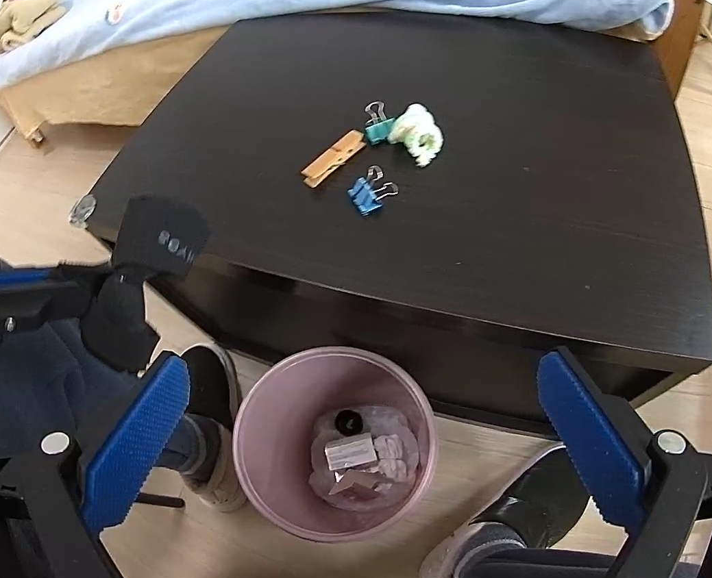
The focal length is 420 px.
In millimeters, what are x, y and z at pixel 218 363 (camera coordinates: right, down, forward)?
(-225, 128, 667)

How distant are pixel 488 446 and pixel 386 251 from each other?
1.341 feet

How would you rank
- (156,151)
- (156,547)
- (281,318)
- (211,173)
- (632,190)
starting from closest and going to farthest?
(632,190) → (211,173) → (156,151) → (281,318) → (156,547)

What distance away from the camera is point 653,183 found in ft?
0.877

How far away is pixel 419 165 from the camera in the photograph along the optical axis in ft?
1.041

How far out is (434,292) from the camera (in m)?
0.267

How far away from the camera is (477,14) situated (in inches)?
16.43

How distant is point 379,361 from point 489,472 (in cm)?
27.8

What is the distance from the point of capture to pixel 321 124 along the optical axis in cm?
36.6

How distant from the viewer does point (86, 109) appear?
2.933 ft

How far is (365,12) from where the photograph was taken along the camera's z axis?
46.8 cm

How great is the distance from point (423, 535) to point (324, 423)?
0.718 feet

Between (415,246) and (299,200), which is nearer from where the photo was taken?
(415,246)

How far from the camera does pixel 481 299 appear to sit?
10.15 inches

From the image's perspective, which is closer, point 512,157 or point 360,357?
point 512,157

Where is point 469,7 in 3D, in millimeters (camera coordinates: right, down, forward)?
(140, -340, 417)

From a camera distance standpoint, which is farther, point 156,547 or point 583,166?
point 156,547

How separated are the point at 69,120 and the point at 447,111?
1.178 metres

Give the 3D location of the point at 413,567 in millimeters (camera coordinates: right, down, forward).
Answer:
(78, 396, 497)

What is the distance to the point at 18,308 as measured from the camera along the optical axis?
129 mm

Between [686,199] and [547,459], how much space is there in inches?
15.35

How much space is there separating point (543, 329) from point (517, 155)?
0.483 feet

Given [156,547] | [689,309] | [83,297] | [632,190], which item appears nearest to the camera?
[83,297]
